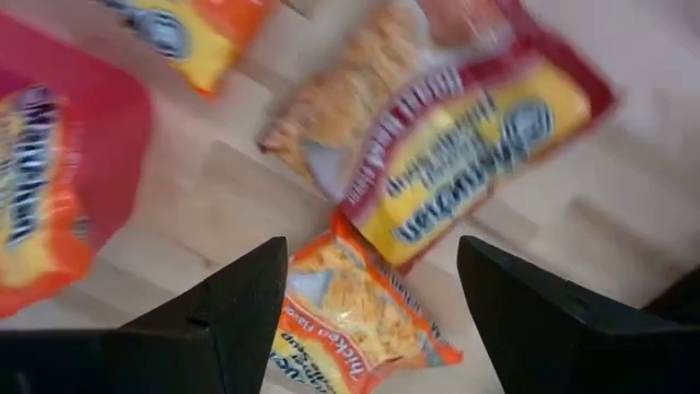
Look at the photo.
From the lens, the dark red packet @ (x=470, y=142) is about 17 centimetres away.
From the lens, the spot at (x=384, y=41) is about 17 centimetres away.
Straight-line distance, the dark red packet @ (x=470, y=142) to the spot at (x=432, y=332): 13 centimetres.
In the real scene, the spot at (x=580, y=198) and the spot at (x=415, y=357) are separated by 14 centimetres, point to point.
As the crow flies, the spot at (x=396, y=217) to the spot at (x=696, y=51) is 16 centimetres.
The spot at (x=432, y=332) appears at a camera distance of 23 centimetres.
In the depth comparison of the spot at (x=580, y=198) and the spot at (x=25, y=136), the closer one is the spot at (x=25, y=136).
